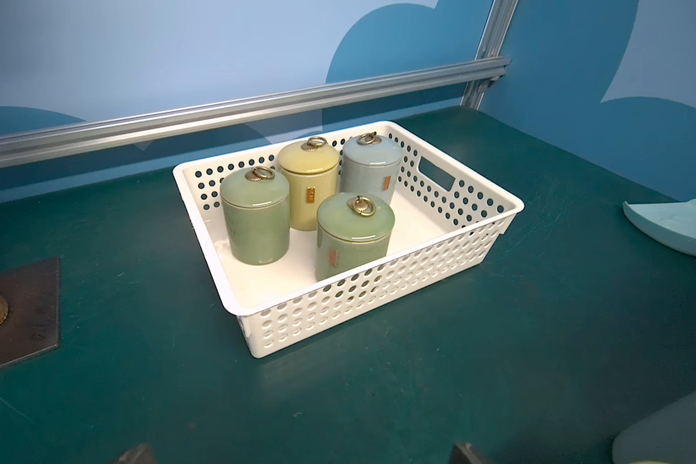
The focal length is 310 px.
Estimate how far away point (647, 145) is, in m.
0.519
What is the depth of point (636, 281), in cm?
36.3
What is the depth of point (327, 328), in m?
0.315
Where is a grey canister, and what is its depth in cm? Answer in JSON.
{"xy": [371, 152], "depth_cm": 39.6}
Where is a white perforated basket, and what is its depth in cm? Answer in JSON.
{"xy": [295, 309], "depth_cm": 26.6}
